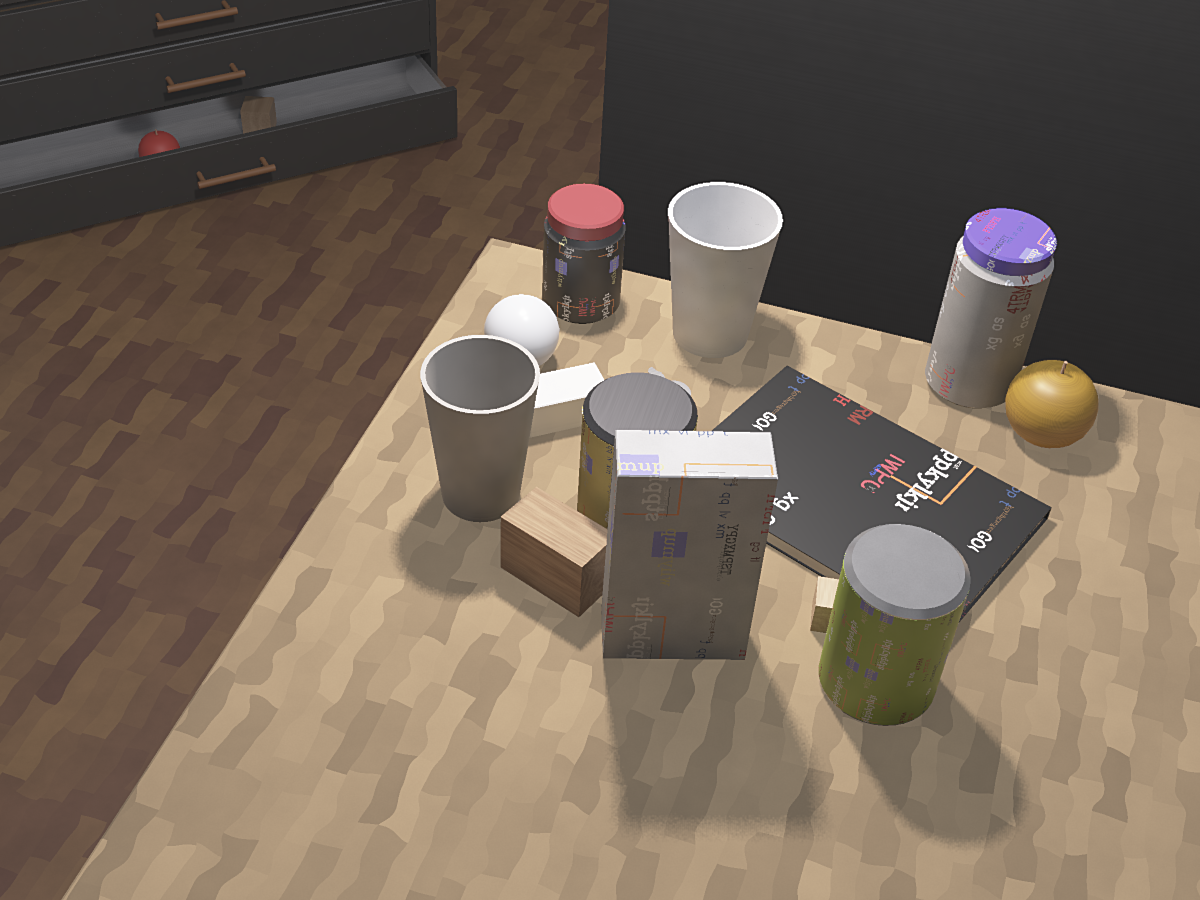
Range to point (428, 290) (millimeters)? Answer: Roughly 2316 millimetres.
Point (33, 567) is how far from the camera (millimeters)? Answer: 1891 millimetres or so.
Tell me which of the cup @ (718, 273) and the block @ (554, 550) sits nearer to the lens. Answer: I'd say the block.
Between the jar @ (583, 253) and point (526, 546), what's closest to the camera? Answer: Point (526, 546).
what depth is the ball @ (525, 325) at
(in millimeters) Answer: 1140 millimetres, roughly.
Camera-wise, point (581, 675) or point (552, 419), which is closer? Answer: Going with point (581, 675).
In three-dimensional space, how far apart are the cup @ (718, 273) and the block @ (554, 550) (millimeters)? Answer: Best guess: 269 millimetres.
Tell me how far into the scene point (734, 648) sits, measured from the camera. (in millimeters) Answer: 981 millimetres or so.
